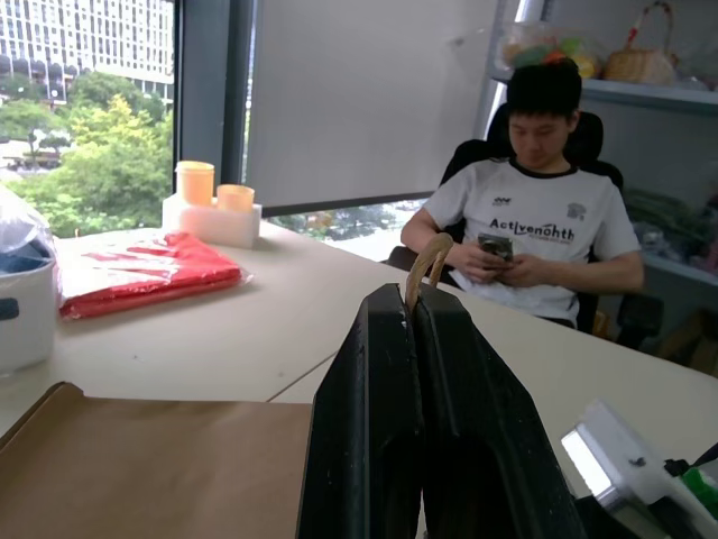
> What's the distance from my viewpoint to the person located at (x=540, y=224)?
Somewhere near 959 millimeters.
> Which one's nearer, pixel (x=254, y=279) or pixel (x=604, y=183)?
Pixel (x=254, y=279) sits closer.
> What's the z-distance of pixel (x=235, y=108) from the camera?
995 millimeters.
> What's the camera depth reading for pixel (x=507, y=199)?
Depth: 981 millimeters.
